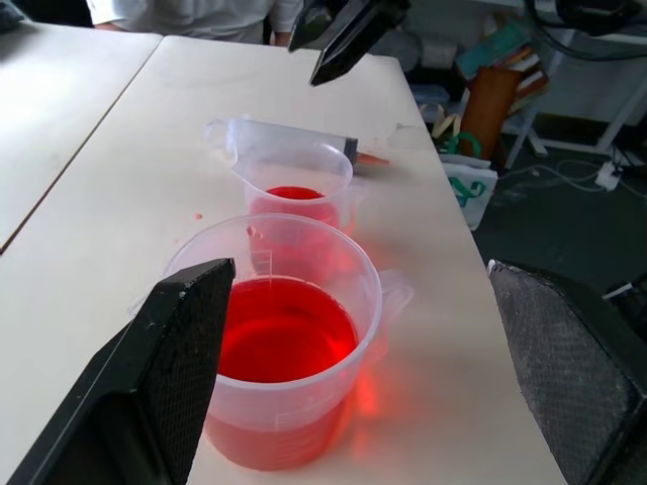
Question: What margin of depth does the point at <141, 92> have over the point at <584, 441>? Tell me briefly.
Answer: 42.5 cm more distance.

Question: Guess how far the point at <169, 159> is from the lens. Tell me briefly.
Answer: Around 39.4 cm.

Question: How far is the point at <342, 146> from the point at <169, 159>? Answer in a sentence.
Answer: My estimate is 17.2 cm.

